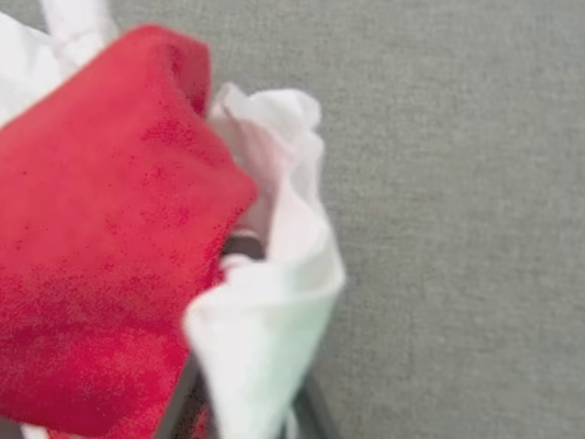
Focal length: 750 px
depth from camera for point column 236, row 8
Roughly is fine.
About 31 cm from the camera.
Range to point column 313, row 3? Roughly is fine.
I'd estimate 31 cm.
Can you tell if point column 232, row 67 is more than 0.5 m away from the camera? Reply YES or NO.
NO
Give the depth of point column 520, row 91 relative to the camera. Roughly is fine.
Depth: 27 cm.
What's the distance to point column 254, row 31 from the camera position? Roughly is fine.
I'd estimate 30 cm.
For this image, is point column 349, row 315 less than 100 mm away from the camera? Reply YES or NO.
NO
